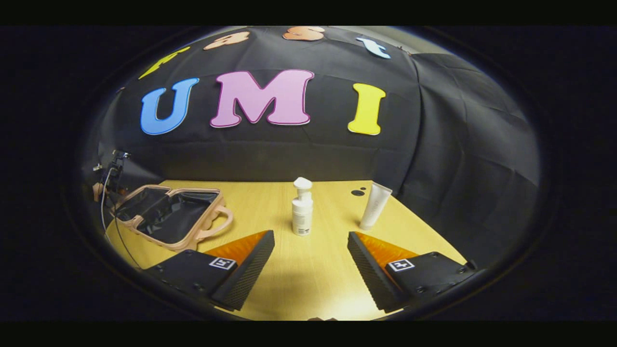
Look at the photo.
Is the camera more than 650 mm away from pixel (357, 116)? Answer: nope
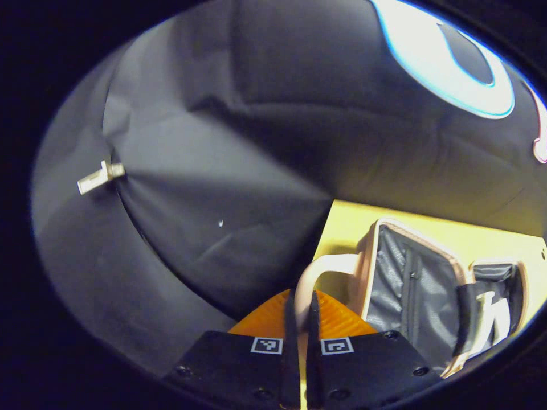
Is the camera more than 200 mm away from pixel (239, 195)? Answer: yep
